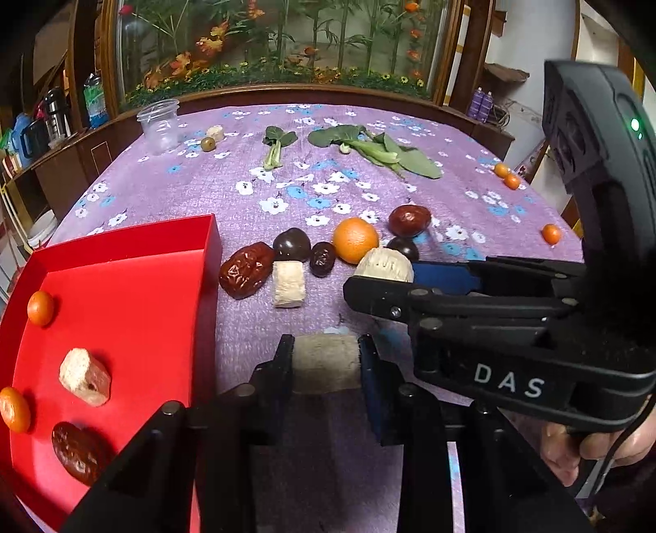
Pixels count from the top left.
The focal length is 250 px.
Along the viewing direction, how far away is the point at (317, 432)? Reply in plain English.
The point at (317, 432) appears at a camera distance of 114 mm.
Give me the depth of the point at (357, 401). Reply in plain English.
The estimated depth of the point at (357, 401) from the camera is 127 mm.
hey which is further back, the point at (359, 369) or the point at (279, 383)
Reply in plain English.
In this photo, of the point at (359, 369) and the point at (279, 383), the more distant one is the point at (359, 369).
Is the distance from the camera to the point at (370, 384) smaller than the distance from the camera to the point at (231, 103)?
Yes.
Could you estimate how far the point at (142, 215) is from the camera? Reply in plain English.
Measured from the camera, the point at (142, 215) is 212 mm away.
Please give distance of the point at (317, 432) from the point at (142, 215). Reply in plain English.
Between the point at (317, 432) and the point at (142, 215), the distance is 261 mm.
